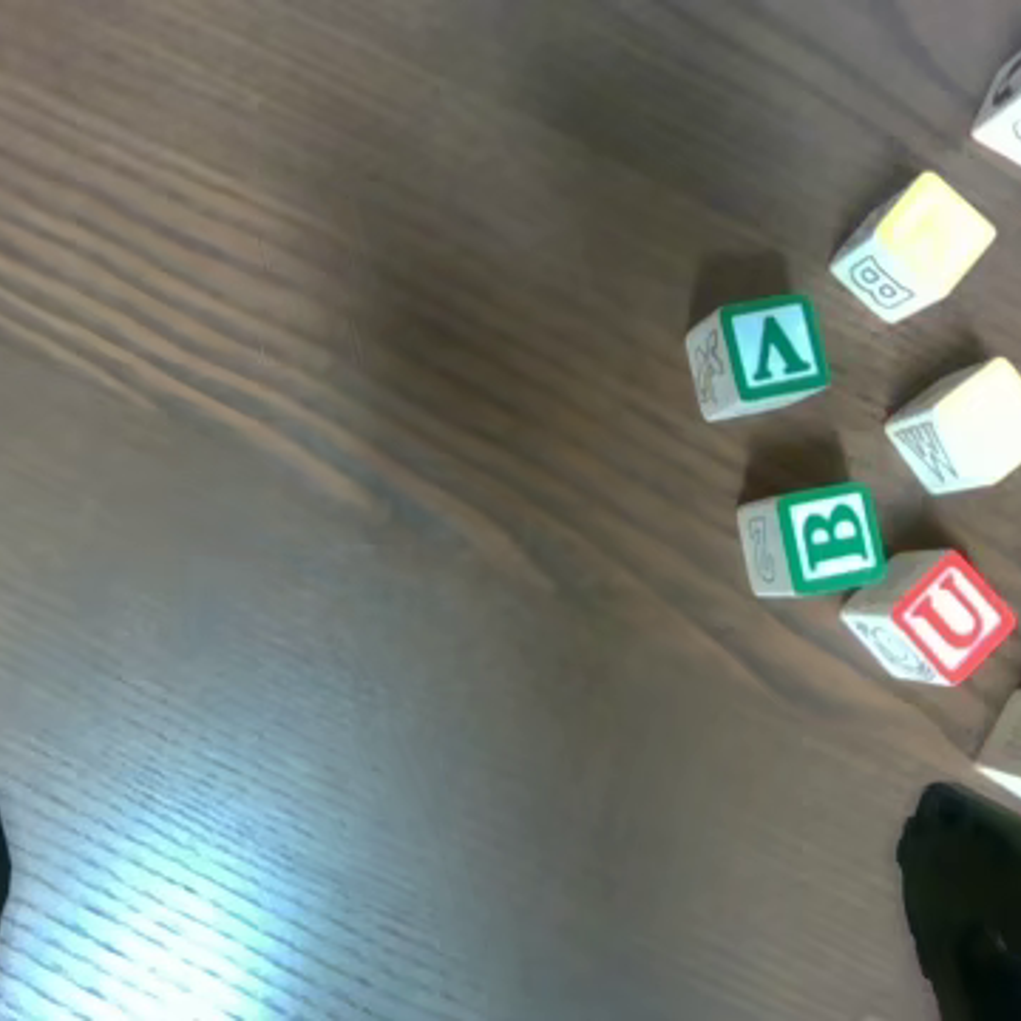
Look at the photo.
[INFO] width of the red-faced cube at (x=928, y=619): 4 centimeters
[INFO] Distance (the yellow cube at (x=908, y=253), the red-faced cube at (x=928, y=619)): 11 centimeters
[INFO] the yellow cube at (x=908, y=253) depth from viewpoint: 28 centimeters
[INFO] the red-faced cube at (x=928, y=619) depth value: 27 centimeters
